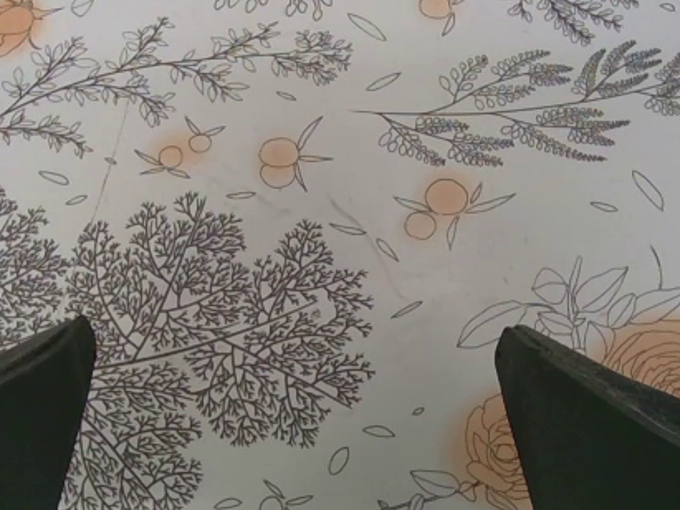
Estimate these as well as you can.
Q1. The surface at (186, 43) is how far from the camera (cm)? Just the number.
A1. 18.8

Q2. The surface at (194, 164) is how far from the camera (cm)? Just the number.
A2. 17.9

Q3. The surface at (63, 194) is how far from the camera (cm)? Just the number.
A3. 17.5

